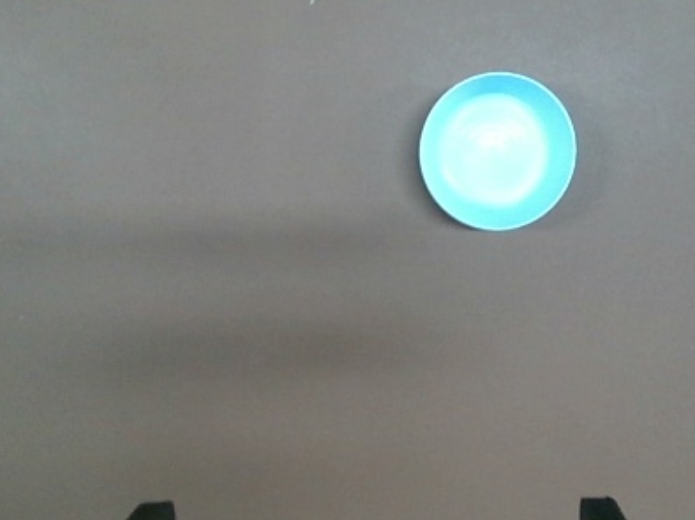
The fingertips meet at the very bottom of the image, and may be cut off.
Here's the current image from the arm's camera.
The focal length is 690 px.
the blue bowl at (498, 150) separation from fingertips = 16.8 inches.
